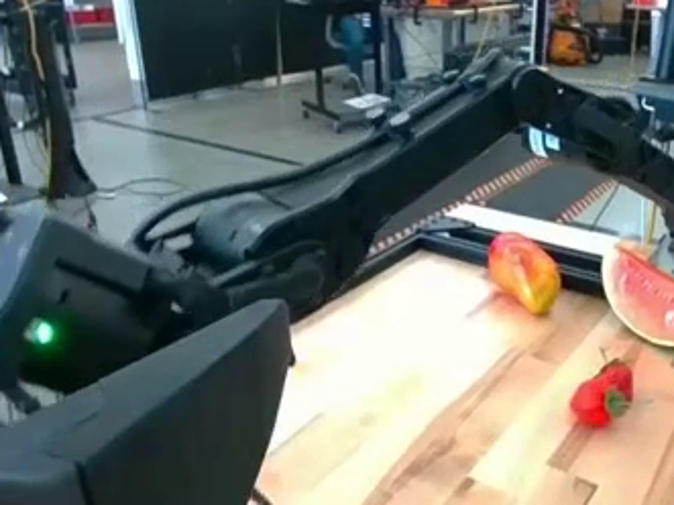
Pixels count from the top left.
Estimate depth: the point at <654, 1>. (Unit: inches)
194 inches.
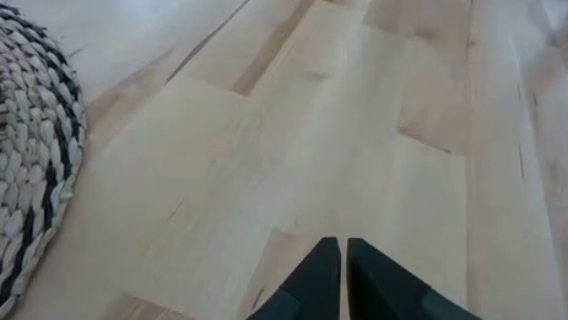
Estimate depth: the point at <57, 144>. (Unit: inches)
7 inches.
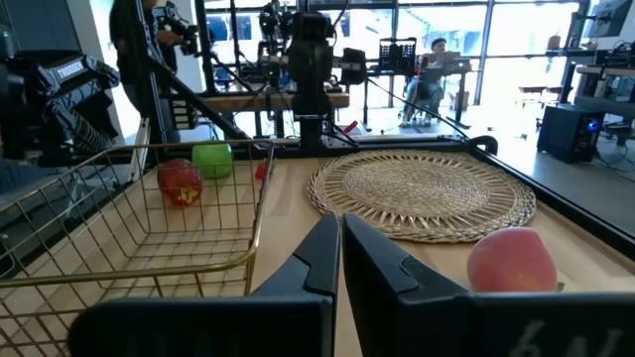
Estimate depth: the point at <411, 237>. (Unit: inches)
16 inches.
